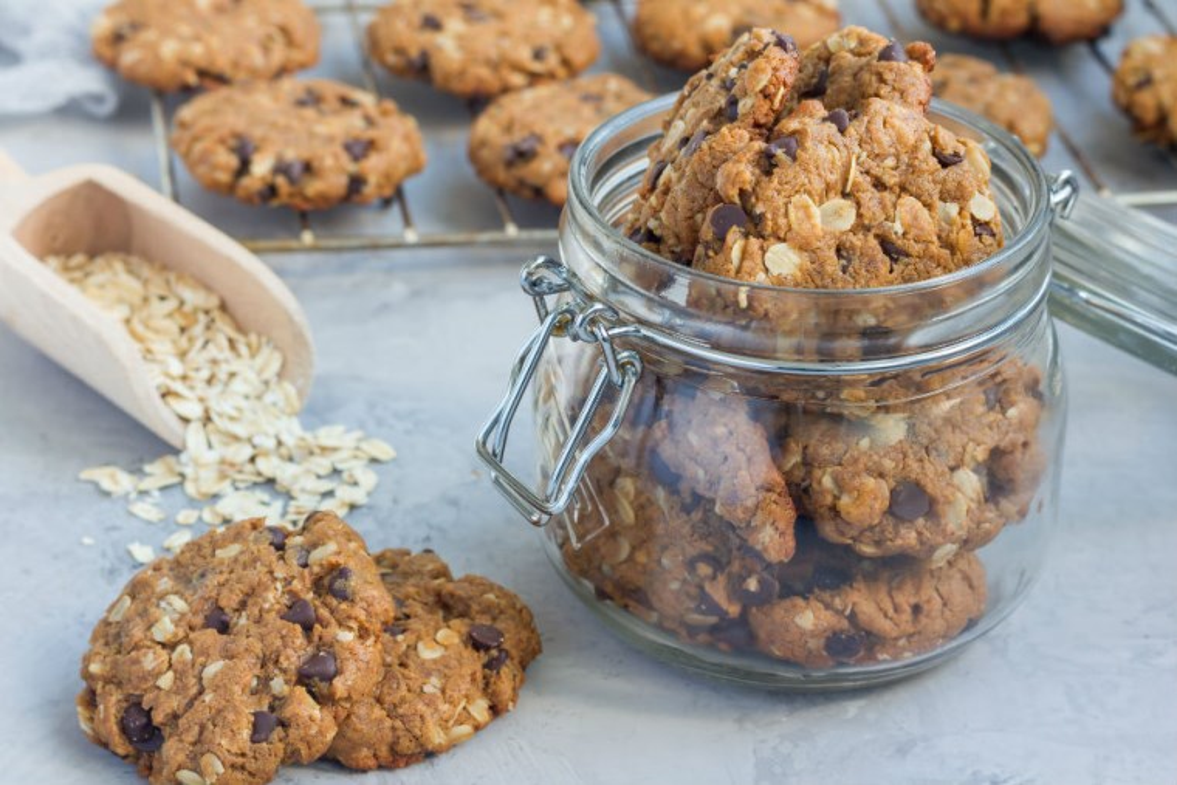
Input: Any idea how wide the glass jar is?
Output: 4.5 inches
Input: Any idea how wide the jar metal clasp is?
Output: 1.0 inches
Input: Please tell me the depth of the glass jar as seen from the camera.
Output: 19.6 inches
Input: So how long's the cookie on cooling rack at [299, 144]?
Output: 2.8 inches
